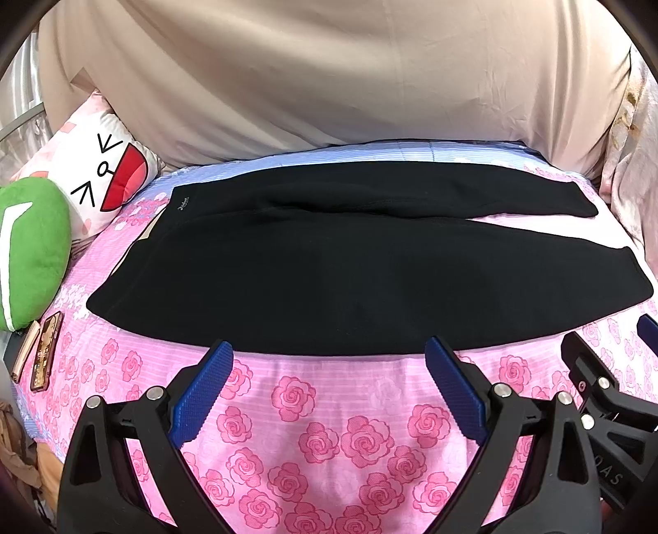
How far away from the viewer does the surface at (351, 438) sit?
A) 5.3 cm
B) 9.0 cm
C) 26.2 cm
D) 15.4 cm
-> D)
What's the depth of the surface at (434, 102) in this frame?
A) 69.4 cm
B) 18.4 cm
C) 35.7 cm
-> C)
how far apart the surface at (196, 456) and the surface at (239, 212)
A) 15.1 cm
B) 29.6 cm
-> B)
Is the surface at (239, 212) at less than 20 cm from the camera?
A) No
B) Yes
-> A)
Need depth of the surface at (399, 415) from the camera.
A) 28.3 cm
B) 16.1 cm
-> B)
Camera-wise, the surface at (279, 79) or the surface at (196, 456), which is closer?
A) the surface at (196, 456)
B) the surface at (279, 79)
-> A)
